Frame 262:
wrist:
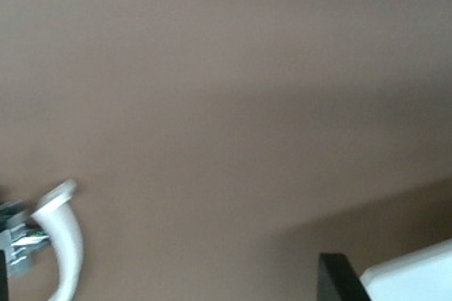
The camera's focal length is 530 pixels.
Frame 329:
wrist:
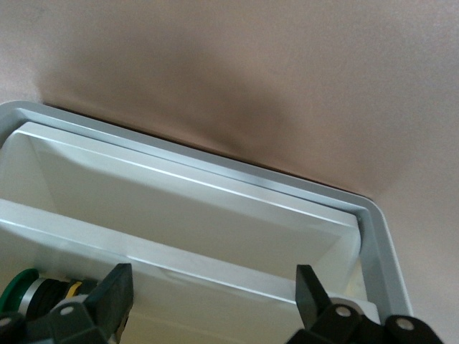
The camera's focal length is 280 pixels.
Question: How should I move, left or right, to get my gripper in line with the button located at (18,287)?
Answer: left

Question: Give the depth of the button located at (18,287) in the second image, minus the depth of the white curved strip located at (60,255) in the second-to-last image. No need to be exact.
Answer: -28 cm

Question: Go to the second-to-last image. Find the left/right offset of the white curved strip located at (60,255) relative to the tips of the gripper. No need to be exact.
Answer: left: 10 cm

